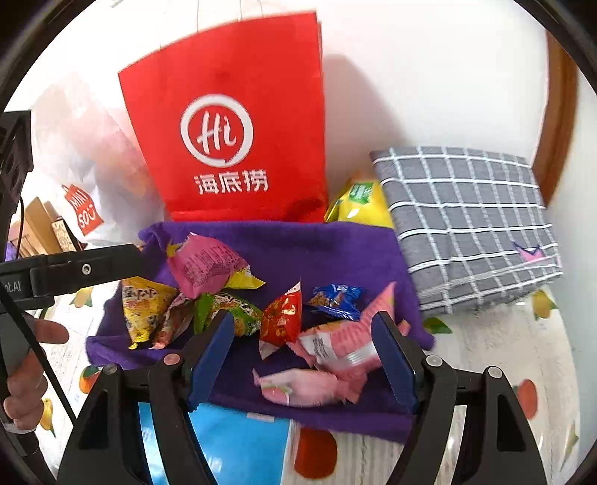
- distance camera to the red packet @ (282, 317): 176mm
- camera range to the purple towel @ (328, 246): 271mm
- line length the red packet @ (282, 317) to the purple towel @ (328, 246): 121mm
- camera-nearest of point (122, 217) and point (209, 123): Point (209, 123)
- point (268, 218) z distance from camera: 284mm
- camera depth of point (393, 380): 75mm
